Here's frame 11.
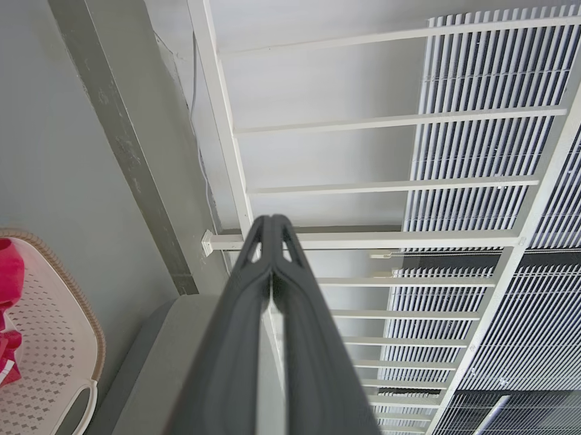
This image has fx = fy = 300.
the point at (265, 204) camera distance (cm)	114
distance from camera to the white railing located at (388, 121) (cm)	70
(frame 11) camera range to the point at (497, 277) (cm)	96
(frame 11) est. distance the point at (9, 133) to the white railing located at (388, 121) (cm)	73
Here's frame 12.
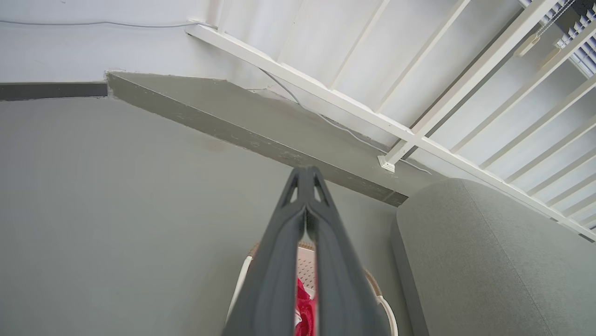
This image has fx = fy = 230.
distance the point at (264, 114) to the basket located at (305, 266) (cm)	51
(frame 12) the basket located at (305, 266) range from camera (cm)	47
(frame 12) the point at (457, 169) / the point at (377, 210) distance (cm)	62
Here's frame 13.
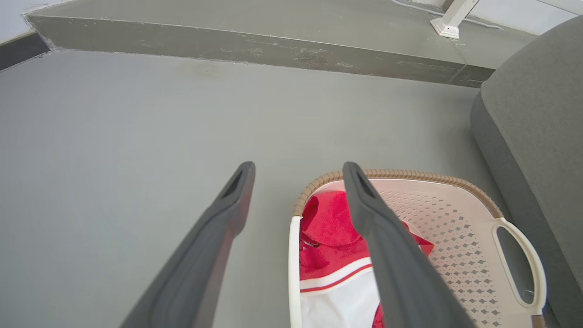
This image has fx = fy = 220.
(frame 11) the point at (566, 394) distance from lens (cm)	147
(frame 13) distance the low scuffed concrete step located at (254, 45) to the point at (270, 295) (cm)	47
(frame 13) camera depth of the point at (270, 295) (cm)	31
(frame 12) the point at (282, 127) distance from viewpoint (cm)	78
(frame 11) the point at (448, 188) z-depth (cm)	81
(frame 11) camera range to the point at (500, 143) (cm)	76
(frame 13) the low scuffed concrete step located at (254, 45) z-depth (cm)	48
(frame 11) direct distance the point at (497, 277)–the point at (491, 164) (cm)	38
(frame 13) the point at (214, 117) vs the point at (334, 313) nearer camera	point at (334, 313)
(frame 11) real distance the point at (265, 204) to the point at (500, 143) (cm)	73
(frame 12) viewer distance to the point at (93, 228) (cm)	40
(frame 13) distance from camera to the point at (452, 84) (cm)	61
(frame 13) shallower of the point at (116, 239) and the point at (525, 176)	point at (116, 239)
